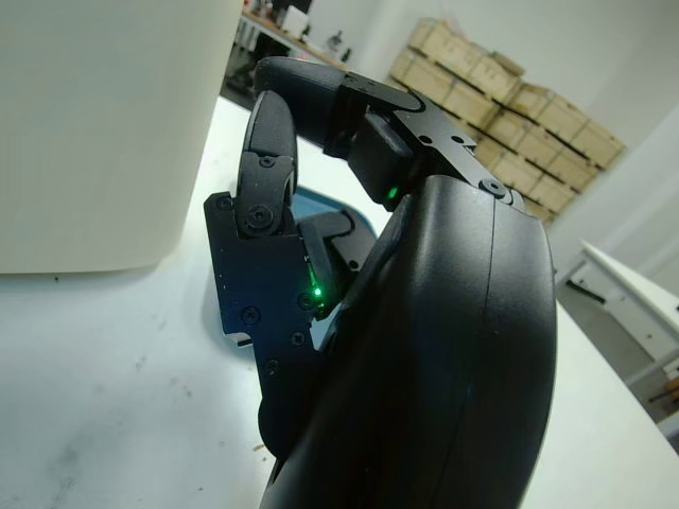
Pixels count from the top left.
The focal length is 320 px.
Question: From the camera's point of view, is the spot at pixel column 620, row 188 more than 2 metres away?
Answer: yes

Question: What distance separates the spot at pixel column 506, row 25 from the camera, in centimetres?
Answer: around 263.0 centimetres

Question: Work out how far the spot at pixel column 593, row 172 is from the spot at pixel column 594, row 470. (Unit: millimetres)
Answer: around 3114 millimetres

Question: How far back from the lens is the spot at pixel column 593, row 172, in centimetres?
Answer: around 258.9 centimetres

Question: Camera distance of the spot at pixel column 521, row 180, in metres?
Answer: around 2.623 metres

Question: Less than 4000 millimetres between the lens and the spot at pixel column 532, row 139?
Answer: yes

